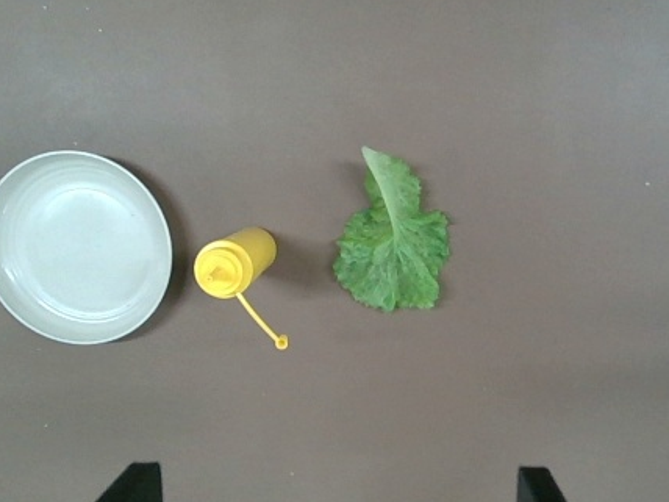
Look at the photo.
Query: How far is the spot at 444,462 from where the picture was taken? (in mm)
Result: 654 mm
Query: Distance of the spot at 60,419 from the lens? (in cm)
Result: 69.3 cm
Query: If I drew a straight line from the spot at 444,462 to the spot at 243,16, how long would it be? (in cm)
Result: 51.1 cm
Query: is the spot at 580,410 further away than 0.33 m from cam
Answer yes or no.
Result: yes
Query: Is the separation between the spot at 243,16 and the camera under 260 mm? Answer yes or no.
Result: no
